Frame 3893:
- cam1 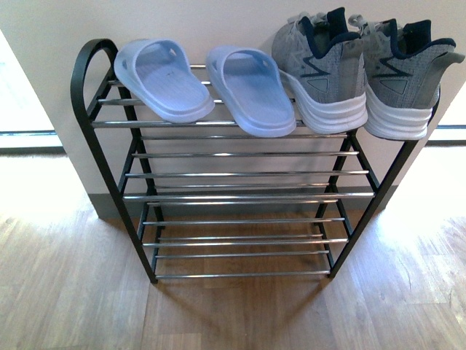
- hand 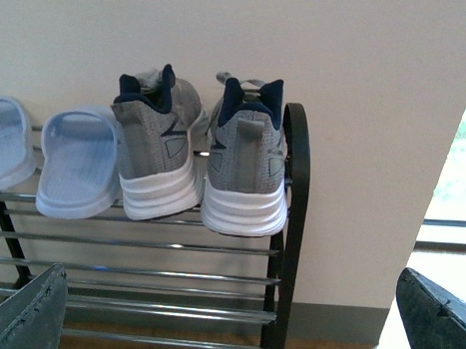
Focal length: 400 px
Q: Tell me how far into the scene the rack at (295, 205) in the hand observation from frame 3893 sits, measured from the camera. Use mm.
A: 382
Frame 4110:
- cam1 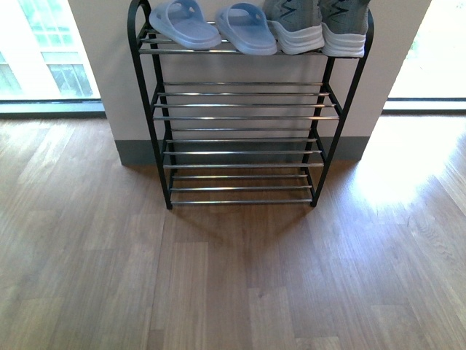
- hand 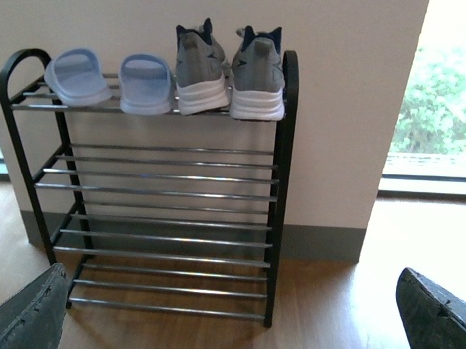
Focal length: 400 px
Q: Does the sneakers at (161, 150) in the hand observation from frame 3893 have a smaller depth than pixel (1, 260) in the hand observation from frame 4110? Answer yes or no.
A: yes
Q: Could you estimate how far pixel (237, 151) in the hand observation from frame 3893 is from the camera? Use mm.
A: 358
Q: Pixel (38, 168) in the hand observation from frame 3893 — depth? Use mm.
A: 583
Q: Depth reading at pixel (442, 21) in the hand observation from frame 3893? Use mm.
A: 531
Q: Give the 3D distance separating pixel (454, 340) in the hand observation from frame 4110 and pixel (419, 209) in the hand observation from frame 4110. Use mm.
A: 1350
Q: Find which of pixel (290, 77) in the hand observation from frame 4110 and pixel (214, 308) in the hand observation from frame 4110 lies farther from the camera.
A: pixel (214, 308) in the hand observation from frame 4110
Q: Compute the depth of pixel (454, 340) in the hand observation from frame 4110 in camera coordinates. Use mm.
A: 82
